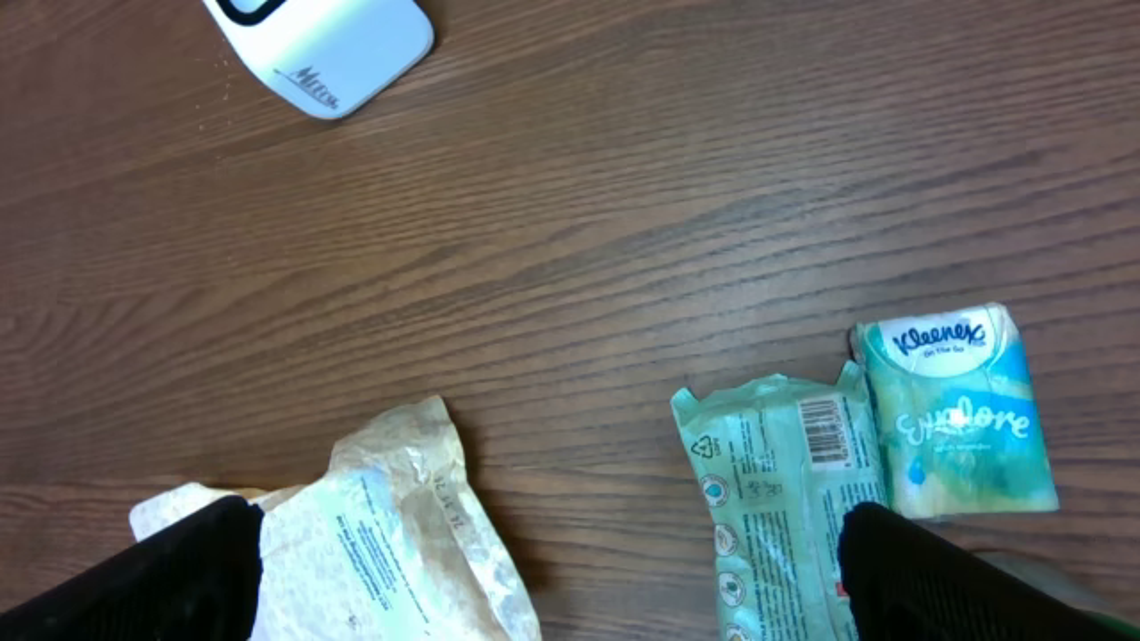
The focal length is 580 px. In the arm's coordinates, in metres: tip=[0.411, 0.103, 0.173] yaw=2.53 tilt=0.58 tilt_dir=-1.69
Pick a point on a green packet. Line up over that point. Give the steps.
Green packet: pixel (777, 435)
Where the gripper would land: (677, 427)
Offset right in the image ≈ 0.040 m
Offset up in the image ≈ -0.001 m
Image right, in the arm's axes = (cos(yaw), sin(yaw)) = (cos(2.53), sin(2.53)) = (-0.819, 0.574)
Image up, in the arm's axes = (-sin(yaw), cos(yaw)) = (-0.574, -0.819)
Move = offset right × image right + offset up × image up = 0.040 × (-0.819, 0.574) + (-0.001) × (-0.574, -0.819) = (-0.032, 0.024) m
Target = tip + move = (0.411, 0.103) + (-0.032, 0.024) = (0.379, 0.127) m
Distance to move = √((-0.032)² + 0.024²) = 0.040 m
Lined up to begin with (within 0.02 m)? 0.040 ≥ 0.02, so no
